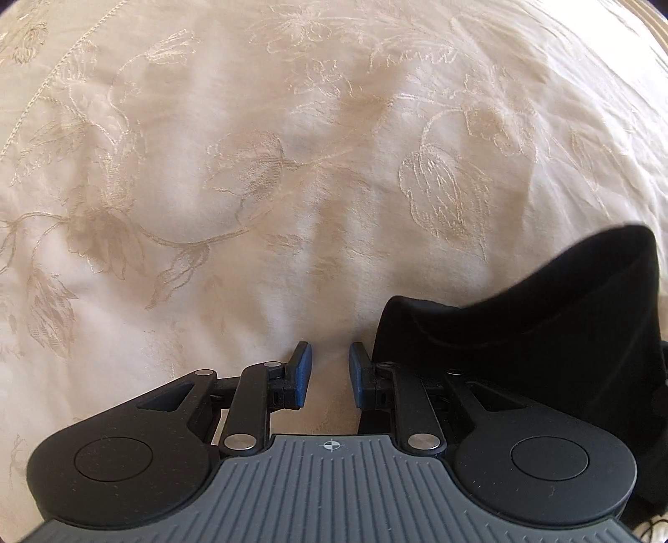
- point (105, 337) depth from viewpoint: 13.7 cm
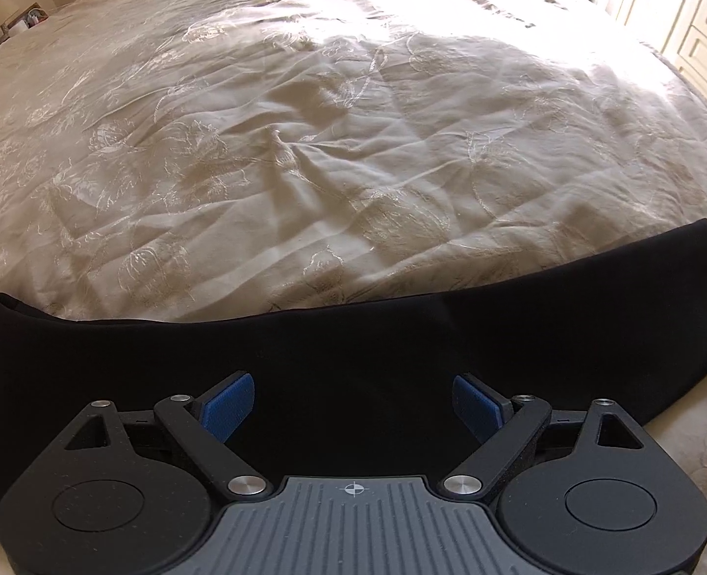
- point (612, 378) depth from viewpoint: 16.2 cm
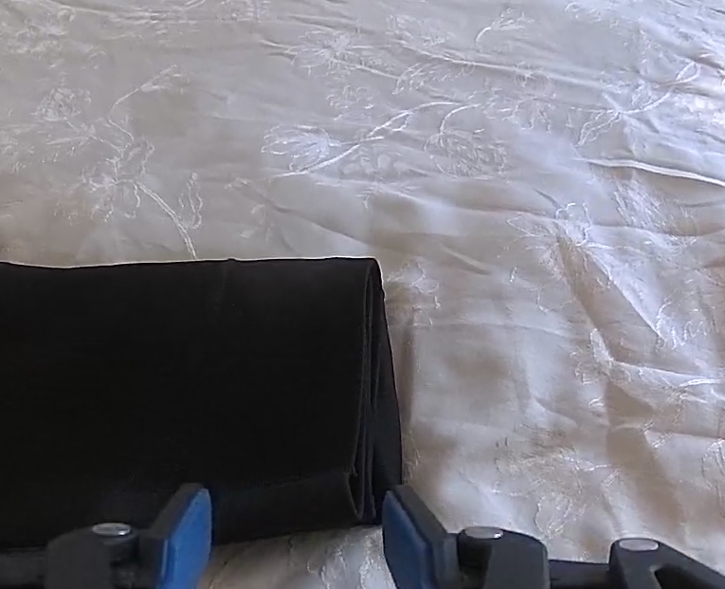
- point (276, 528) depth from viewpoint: 29.8 cm
